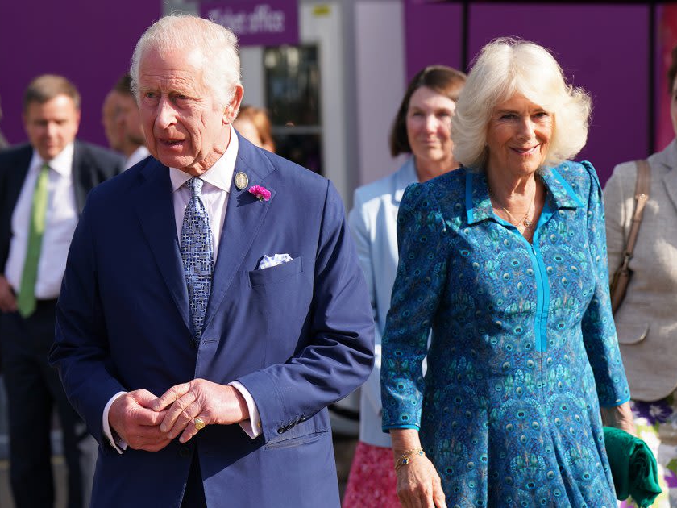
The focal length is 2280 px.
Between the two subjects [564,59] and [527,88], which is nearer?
[527,88]

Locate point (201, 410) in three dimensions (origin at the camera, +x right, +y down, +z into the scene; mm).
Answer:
(-309, 354, 5155)

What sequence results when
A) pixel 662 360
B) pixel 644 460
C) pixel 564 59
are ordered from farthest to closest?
pixel 564 59
pixel 662 360
pixel 644 460

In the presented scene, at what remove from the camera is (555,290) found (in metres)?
6.24

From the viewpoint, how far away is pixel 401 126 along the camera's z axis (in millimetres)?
9188

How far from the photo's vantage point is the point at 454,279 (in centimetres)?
627

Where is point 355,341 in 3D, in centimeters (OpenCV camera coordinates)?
(4, 22, 568)

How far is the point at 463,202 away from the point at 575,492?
0.87m

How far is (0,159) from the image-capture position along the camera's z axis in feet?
40.7

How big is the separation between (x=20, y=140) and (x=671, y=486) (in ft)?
31.4

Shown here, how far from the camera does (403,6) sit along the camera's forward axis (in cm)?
1688

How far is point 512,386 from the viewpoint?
20.4 ft

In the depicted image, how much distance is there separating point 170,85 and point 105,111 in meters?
9.72

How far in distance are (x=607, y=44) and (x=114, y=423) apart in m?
11.8

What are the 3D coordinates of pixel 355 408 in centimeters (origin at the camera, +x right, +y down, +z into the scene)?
(12, 106, 1566)

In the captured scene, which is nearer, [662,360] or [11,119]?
[662,360]

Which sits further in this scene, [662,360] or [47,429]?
[47,429]

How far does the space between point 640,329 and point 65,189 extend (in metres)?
4.58

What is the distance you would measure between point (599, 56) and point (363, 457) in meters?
8.59

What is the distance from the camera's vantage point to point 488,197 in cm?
642

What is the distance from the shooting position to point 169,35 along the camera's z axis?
5444mm

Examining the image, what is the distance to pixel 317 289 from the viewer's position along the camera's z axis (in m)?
5.66

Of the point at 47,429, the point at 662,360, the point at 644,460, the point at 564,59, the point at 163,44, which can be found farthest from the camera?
the point at 564,59
